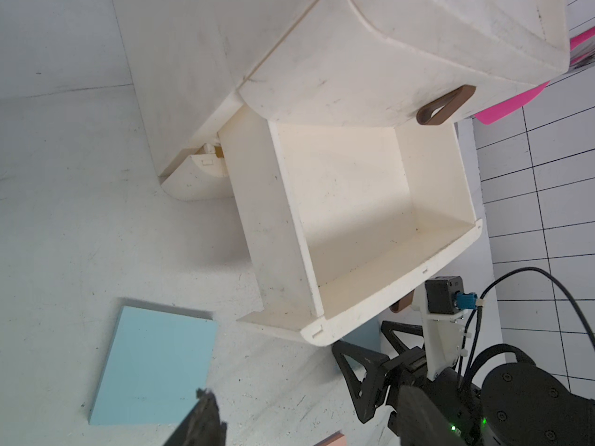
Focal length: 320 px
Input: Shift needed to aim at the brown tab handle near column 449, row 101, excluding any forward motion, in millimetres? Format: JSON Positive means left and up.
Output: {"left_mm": -99, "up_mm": 61}
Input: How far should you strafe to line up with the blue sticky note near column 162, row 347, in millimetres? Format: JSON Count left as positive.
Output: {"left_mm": 114}
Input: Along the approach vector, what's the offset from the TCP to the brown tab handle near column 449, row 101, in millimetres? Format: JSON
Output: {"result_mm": 163}
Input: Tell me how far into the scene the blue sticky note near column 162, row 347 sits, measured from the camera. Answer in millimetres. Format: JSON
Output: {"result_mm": 256}
